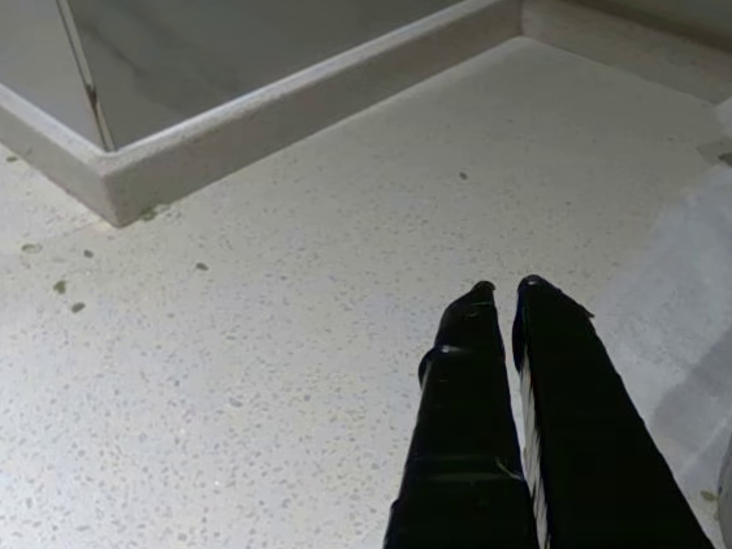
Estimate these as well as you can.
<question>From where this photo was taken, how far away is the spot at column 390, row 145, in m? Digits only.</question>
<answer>0.640</answer>
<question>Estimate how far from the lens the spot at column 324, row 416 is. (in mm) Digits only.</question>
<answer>431</answer>
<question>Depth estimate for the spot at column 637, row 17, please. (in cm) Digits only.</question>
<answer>69.8</answer>
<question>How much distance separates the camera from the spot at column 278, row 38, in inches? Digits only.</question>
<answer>24.5</answer>
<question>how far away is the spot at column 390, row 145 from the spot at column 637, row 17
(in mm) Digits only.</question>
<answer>245</answer>
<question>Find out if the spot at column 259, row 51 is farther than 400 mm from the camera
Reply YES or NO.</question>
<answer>YES</answer>
